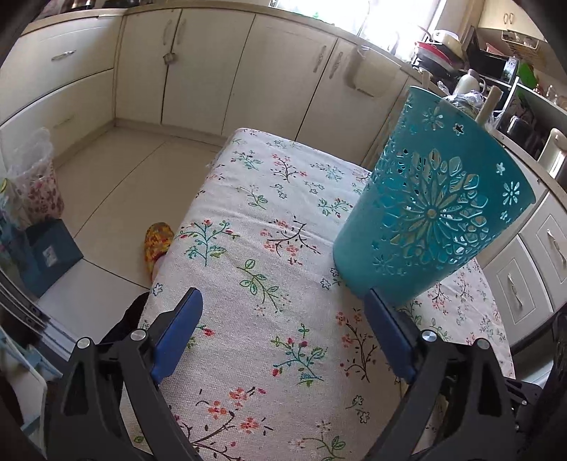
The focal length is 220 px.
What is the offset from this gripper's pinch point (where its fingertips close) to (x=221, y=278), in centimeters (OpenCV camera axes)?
(-4.1, -0.2, 1.4)

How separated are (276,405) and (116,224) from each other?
2.479 ft

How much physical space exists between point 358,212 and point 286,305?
90 mm

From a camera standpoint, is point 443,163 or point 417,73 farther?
point 417,73

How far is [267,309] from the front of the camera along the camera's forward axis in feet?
0.46

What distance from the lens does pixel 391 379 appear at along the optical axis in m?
0.13

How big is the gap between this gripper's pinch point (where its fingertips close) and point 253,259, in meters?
0.04

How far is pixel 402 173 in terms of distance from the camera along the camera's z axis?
4.63 inches

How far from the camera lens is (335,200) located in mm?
264

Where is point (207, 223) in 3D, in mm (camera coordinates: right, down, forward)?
(-61, -6, 172)

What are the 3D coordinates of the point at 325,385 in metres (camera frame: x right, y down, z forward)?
(0.029, 0.100, 0.114)

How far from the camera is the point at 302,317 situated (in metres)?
0.15

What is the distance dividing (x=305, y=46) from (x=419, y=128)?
3.038ft

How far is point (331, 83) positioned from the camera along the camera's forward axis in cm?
79.0

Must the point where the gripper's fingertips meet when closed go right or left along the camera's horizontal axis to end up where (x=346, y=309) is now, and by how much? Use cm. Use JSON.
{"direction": "right", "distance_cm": 5.3}

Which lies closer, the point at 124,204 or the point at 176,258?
the point at 176,258

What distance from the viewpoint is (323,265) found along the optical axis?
7.32 inches

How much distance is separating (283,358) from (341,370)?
0.141 ft

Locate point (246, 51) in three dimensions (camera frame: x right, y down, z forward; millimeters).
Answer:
(-156, -782, 708)

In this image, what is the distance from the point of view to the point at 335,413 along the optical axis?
0.10m

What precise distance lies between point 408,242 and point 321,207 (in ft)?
0.42

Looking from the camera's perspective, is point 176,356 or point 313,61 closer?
point 176,356

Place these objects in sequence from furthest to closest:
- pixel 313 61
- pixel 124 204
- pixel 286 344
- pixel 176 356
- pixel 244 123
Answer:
pixel 244 123, pixel 313 61, pixel 124 204, pixel 286 344, pixel 176 356

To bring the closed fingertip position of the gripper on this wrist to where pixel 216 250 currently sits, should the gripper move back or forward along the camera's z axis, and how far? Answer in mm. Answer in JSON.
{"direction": "forward", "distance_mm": 27}

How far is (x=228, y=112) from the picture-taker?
0.93 m

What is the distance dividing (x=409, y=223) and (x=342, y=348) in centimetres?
9.8

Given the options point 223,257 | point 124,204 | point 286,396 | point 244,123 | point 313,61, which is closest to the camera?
point 286,396
